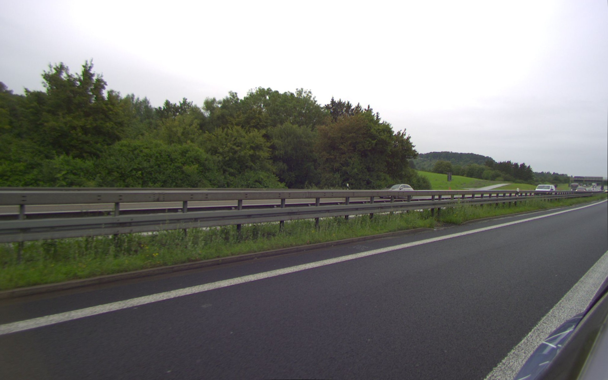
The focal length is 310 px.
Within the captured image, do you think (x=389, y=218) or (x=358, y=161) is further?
(x=358, y=161)

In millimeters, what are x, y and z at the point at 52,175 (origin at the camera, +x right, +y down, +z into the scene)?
(-14449, -608, 18317)

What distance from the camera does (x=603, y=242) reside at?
8.67m

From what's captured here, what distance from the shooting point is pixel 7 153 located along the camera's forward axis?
701 inches

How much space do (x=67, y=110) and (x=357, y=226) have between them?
22.7 metres

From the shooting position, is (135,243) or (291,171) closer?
(135,243)

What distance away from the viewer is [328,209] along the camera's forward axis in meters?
9.15

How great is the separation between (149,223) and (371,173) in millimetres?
34686

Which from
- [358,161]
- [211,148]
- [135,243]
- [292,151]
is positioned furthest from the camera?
[292,151]

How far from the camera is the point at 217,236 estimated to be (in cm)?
680

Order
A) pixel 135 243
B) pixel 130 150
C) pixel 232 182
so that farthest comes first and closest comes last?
pixel 232 182 > pixel 130 150 > pixel 135 243

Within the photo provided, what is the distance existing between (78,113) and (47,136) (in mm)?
2229

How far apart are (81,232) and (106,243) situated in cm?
47

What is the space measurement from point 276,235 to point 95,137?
21737 millimetres

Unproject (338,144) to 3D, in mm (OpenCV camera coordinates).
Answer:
(4726, -4865, 38283)

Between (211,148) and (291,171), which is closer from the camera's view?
(211,148)

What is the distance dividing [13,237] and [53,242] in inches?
38.7

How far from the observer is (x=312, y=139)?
148ft

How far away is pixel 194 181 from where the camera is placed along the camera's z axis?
23476 mm

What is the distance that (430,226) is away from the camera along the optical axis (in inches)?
454

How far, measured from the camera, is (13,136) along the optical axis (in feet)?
63.0

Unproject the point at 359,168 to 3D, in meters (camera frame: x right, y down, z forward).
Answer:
(7.06, -2.01, 37.02)

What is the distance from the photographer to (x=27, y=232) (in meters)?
4.82
